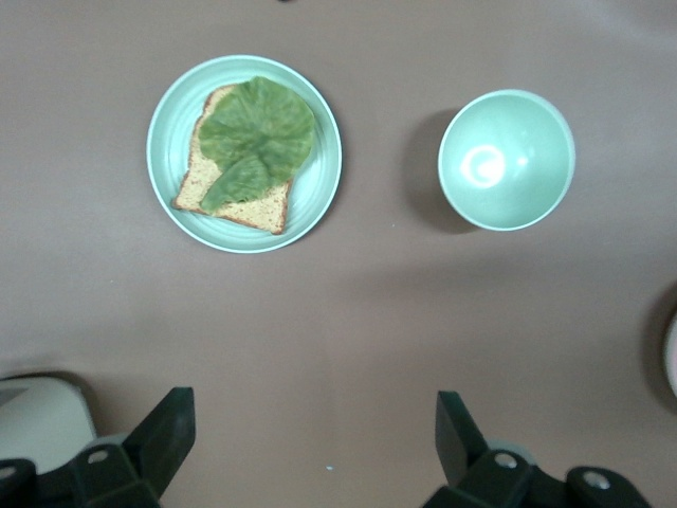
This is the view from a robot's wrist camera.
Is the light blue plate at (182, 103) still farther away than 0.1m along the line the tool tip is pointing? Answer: yes
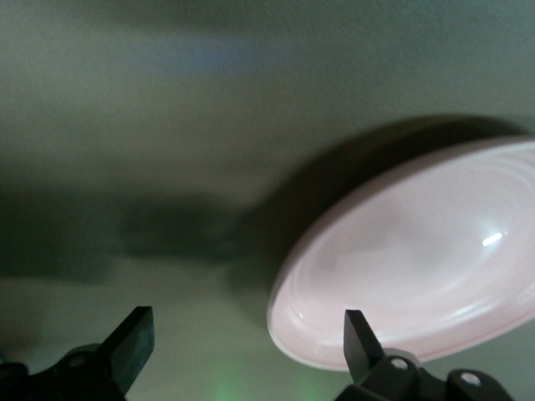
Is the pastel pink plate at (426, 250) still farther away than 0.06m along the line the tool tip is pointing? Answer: no
